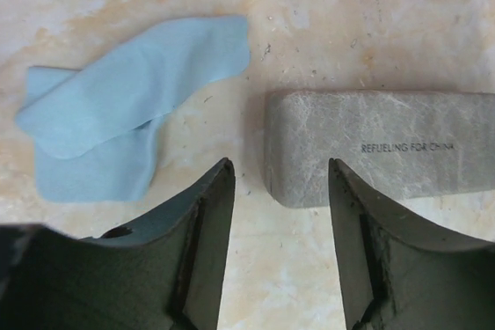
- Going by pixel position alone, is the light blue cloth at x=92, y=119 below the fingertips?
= no
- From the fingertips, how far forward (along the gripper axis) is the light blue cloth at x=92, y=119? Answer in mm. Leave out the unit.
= 34
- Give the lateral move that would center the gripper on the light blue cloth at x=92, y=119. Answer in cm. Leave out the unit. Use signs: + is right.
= -9.9
